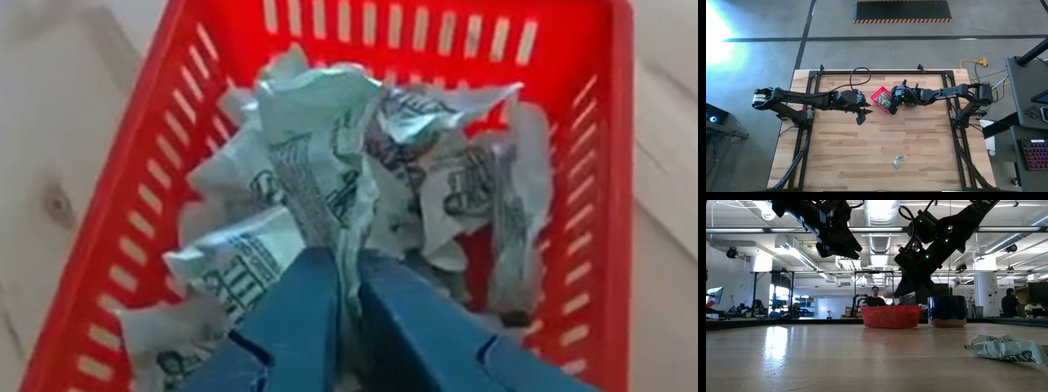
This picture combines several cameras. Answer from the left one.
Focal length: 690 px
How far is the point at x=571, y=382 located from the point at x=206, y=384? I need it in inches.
Around 1.4 inches, point to point.
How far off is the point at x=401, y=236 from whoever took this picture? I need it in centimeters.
About 17.1 centimeters from the camera.
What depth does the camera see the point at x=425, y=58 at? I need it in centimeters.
Somewhere near 19.7 centimeters.
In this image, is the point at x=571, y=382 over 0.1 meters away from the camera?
Nope
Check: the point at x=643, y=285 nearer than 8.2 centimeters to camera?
Nope
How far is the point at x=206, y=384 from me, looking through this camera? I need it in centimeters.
I'd estimate 6.5 centimeters.
